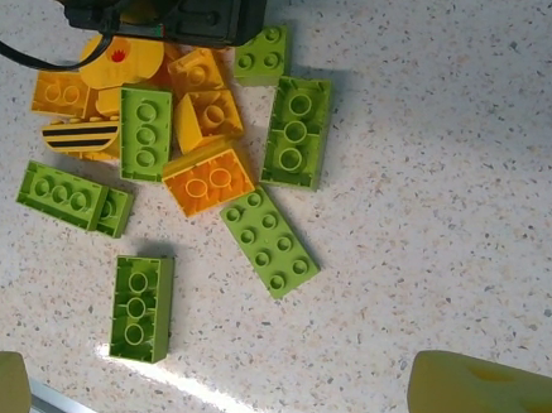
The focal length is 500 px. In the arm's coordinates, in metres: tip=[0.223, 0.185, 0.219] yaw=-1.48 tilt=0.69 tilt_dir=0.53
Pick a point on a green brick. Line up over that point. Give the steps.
Green brick: at (263, 234)
Spot straight below the gripper: (337, 302)
Offset right in the picture: about -0.040 m
Offset up in the picture: about 0.041 m
Picture right, in the arm's axes = (cos(yaw), sin(yaw)) = (cos(-1.48), sin(-1.48)) = (0.091, -0.996)
Picture up, in the arm's axes = (-sin(yaw), cos(yaw)) = (0.996, 0.091)
Move = offset right * picture right + offset up * picture up = -0.040 * (0.091, -0.996) + 0.041 * (0.996, 0.091) = (0.037, 0.044) m
Goal = tip + move = (0.223, 0.185) + (0.037, 0.044) = (0.260, 0.229) m
Distance to move = sqrt(0.037^2 + 0.044^2) = 0.057 m
Lined up already (within 0.02 m)? 0.057 >= 0.02, so no
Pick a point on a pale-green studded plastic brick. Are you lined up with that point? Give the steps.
Pale-green studded plastic brick: at (263, 59)
Spot straight below the gripper: (337, 302)
Offset right in the picture: about -0.033 m
Offset up in the picture: about 0.144 m
Picture right, in the arm's axes = (cos(yaw), sin(yaw)) = (cos(-1.48), sin(-1.48)) = (0.091, -0.996)
Picture up, in the arm's axes = (-sin(yaw), cos(yaw)) = (0.996, 0.091)
Move = offset right * picture right + offset up * picture up = -0.033 * (0.091, -0.996) + 0.144 * (0.996, 0.091) = (0.140, 0.046) m
Goal = tip + move = (0.223, 0.185) + (0.140, 0.046) = (0.363, 0.231) m
Distance to move = sqrt(0.140^2 + 0.046^2) = 0.147 m
Lined up (within 0.02 m)? 0.147 >= 0.02, so no
